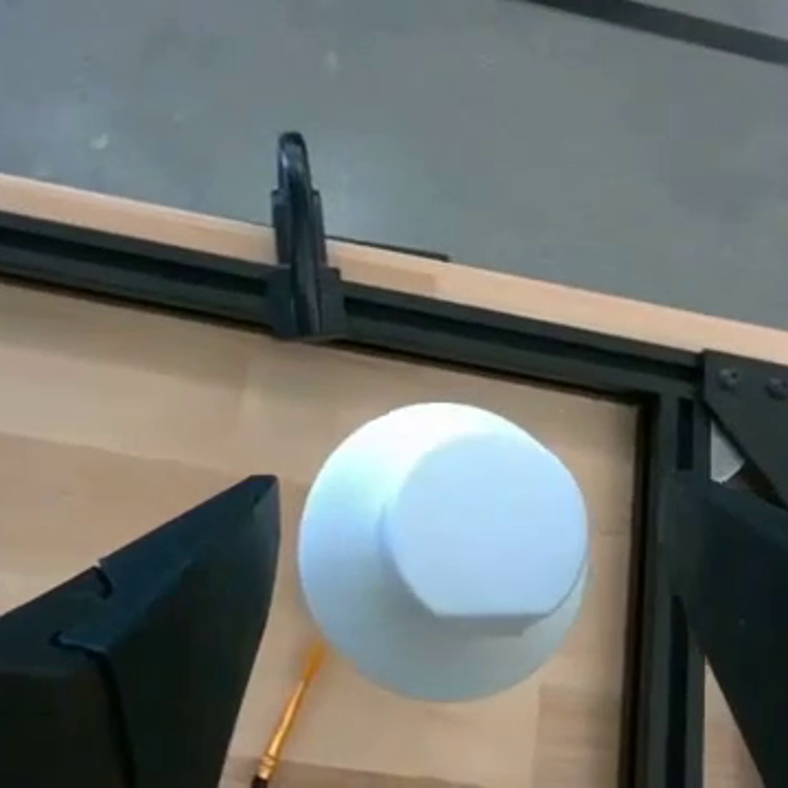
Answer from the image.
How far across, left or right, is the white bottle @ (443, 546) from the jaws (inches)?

left by 0.3

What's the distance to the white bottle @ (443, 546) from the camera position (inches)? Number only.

3.5

